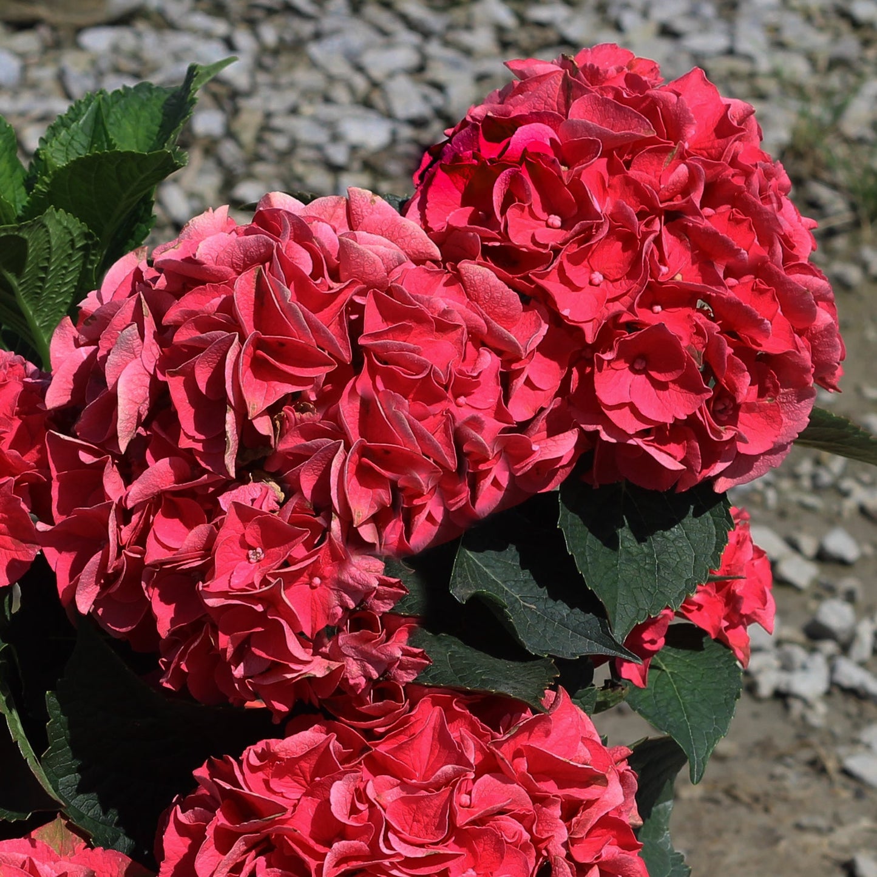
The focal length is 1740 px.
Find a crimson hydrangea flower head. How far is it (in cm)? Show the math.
Location: (291, 439)
Opposite edges: (80, 610), (492, 273)
Size in pixels = √((492 - 80)² + (610 - 273)²) = 532 px
True size ≈ 15.1 cm
Depth = focal length × true size / size in pixels = 1740 × 15.1 / 532 = 49.4 cm
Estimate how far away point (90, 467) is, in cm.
50.8
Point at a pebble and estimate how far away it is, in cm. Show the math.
Location: (806, 679)
Opposite edges: (780, 693), (828, 667)
Size in pixels = √((828 - 780)² + (693 - 667)²) = 55 px
True size ≈ 3.0 cm
Depth = focal length × true size / size in pixels = 1740 × 3.0 / 55 = 94.9 cm
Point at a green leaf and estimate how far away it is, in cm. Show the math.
Location: (130, 745)
Opposite edges: (47, 729), (275, 735)
Size in pixels = √((275 - 47)² + (735 - 729)²) = 228 px
True size ≈ 7.0 cm
Depth = focal length × true size / size in pixels = 1740 × 7.0 / 228 = 53.4 cm
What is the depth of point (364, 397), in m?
0.487
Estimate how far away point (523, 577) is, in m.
0.524
